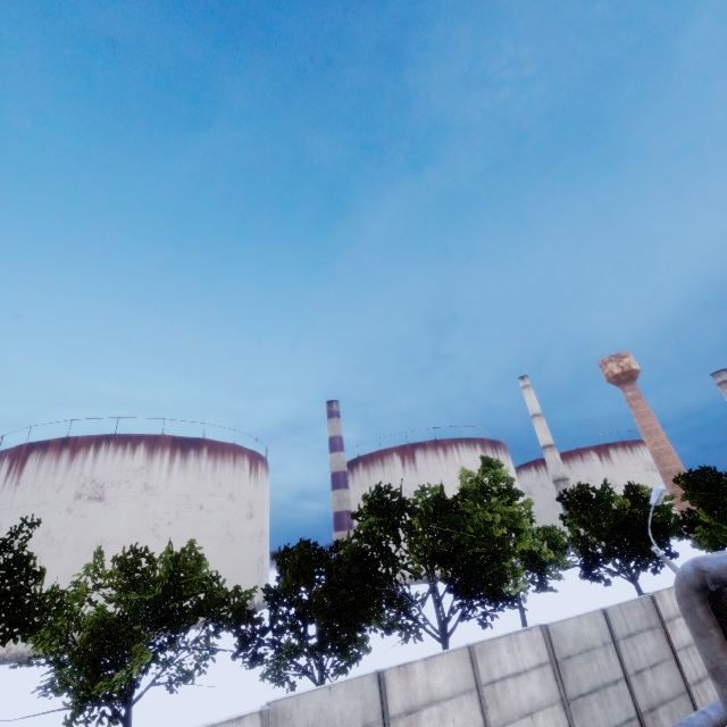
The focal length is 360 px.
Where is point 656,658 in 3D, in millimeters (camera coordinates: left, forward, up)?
(-10184, 12656, -10263)

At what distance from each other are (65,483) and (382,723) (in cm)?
7051

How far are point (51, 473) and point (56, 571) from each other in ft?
50.0

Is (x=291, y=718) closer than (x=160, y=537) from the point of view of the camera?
Yes

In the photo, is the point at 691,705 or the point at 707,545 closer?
the point at 691,705

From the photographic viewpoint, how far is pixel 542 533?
20.1 metres

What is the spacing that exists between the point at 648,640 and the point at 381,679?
34.5 ft

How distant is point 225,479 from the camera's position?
71.5m

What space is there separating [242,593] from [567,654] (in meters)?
11.1

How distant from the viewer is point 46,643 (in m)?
11.6

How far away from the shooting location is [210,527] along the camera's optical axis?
6550 centimetres

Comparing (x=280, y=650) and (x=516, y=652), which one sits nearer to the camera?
(x=516, y=652)

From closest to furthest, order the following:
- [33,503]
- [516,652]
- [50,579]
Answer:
[516,652] → [50,579] → [33,503]

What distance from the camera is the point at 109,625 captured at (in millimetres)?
10656

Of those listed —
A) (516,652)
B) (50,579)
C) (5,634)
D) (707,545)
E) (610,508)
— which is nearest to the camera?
(5,634)

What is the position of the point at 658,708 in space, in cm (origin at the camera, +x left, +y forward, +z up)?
(-959, 1183, -1122)

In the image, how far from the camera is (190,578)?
13.1 m

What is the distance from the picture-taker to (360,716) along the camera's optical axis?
8.57 m

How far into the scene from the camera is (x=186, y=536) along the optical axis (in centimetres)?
6197

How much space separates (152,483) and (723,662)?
71.4 meters

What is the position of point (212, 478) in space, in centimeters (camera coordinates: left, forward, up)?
(2873, 6938, -2200)

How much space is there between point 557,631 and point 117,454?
2768 inches

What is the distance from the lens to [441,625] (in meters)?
13.9
